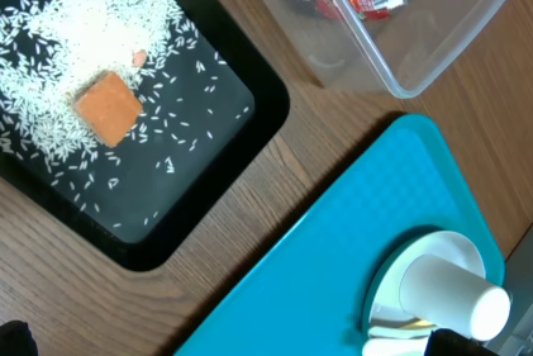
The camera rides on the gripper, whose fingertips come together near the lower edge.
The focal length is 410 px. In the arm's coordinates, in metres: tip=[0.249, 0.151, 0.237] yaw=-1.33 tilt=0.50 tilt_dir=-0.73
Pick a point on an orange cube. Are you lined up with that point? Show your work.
Orange cube: at (109, 107)
Spot straight below the gripper: (96, 188)
Offset right in the picture ≈ 0.008 m
Offset up in the picture ≈ 0.060 m
Picture right, in the arm's axes = (cos(yaw), sin(yaw)) = (cos(-1.33), sin(-1.33)) = (0.238, -0.971)
Picture up, in the arm's axes = (-sin(yaw), cos(yaw)) = (0.971, 0.238)
Move = offset right * picture right + offset up * picture up = 0.008 * (0.238, -0.971) + 0.060 * (0.971, 0.238) = (0.060, 0.007) m
Goal = tip + move = (0.249, 0.151) + (0.060, 0.007) = (0.309, 0.158) m
Distance to move = sqrt(0.060^2 + 0.007^2) = 0.060 m
Lined up (within 0.02 m)? 0.060 >= 0.02, so no
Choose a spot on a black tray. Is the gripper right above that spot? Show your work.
Black tray: at (162, 202)
Spot straight below the gripper: (96, 188)
Offset right in the picture ≈ 0.051 m
Offset up in the picture ≈ -0.015 m
Picture right, in the arm's axes = (cos(yaw), sin(yaw)) = (cos(-1.33), sin(-1.33)) = (0.238, -0.971)
Picture up, in the arm's axes = (-sin(yaw), cos(yaw)) = (0.971, 0.238)
Move = offset right * picture right + offset up * picture up = 0.051 * (0.238, -0.971) + (-0.015) * (0.971, 0.238) = (-0.002, -0.053) m
Goal = tip + move = (0.249, 0.151) + (-0.002, -0.053) = (0.247, 0.098) m
Distance to move = sqrt((-0.002)^2 + (-0.053)^2) = 0.053 m
Lined up (within 0.02 m)? 0.053 >= 0.02, so no
